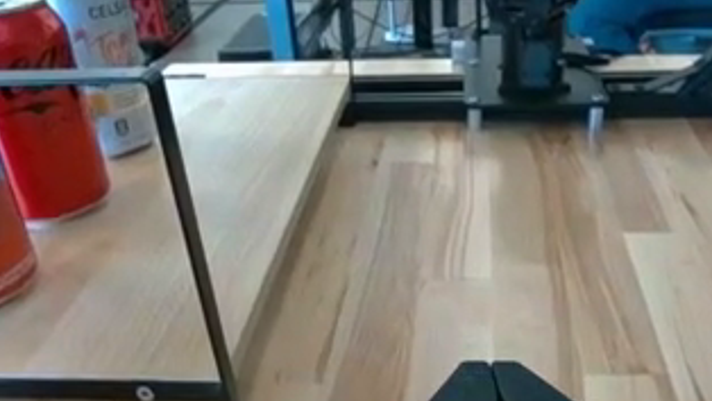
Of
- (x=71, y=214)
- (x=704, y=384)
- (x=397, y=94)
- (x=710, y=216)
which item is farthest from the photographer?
(x=397, y=94)

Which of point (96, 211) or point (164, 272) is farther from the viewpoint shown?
point (96, 211)

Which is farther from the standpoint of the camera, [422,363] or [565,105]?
[565,105]

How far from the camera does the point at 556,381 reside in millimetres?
356

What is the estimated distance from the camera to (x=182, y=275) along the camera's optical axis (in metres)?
0.392

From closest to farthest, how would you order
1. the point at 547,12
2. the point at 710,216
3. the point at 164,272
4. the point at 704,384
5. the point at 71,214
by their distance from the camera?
the point at 704,384, the point at 164,272, the point at 71,214, the point at 710,216, the point at 547,12

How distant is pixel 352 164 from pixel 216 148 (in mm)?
117

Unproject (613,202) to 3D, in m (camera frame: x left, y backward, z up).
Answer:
(-0.186, -0.517, -0.001)

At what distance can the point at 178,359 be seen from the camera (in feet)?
1.077

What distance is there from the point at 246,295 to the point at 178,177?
0.117 meters

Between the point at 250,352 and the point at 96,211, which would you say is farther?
the point at 96,211

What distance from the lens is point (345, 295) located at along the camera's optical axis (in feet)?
1.443

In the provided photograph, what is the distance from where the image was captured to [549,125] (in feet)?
2.129

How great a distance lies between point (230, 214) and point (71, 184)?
0.093 m

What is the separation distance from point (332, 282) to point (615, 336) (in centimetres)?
17.3

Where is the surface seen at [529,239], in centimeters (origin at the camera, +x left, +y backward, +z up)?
(-11.6, -48.2, -2.6)

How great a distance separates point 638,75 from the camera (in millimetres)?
679

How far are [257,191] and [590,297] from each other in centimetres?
21.7

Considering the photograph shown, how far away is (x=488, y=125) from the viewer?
25.94 inches

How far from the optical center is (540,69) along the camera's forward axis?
2.137ft

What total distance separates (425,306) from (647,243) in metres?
0.159

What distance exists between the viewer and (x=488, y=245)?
0.477m

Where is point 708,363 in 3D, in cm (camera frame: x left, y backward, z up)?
(-18.1, -35.5, -8.3)
